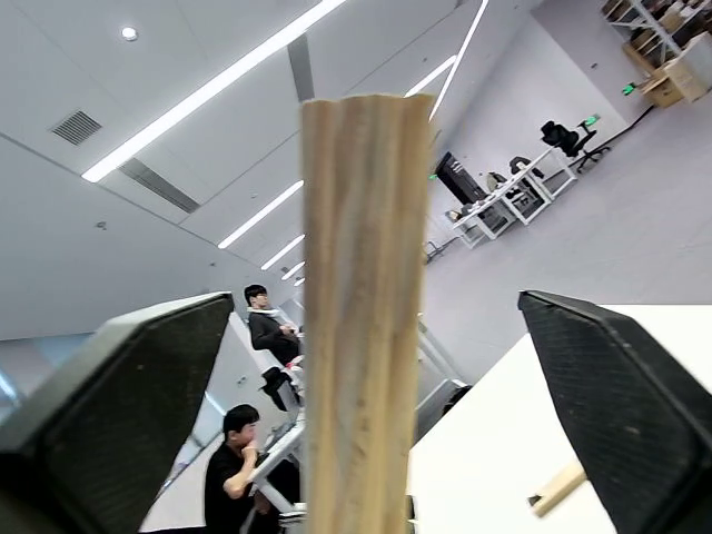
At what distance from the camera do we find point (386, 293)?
0.09m

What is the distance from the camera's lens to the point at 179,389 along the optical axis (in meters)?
0.07

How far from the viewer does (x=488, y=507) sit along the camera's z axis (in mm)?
483

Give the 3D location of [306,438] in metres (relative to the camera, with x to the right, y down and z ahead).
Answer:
(-0.018, 0.046, 0.100)

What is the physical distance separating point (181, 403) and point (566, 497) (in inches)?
19.35

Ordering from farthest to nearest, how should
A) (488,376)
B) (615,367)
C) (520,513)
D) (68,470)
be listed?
1. (488,376)
2. (520,513)
3. (615,367)
4. (68,470)

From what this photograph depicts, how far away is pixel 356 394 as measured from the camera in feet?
0.32

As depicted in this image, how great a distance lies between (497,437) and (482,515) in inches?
5.59

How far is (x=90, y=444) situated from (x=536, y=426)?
2.051ft

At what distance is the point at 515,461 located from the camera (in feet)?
1.70

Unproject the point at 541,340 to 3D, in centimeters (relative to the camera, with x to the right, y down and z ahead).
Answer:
(4.5, 1.5, 8.8)

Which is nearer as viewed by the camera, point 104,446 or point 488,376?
point 104,446

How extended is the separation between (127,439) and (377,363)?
60mm

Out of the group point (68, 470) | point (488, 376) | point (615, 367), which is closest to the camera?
point (68, 470)

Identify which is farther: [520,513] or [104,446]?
[520,513]

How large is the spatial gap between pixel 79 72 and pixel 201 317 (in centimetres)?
252.3

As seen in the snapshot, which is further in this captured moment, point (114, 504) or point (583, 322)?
point (583, 322)

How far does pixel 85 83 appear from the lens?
1.83 metres

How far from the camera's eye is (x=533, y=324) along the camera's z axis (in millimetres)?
91

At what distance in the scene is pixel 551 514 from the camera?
1.318 feet

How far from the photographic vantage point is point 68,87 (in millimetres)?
1785

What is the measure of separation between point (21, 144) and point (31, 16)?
69.7 centimetres

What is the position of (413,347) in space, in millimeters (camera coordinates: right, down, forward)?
(14, 19, 102)
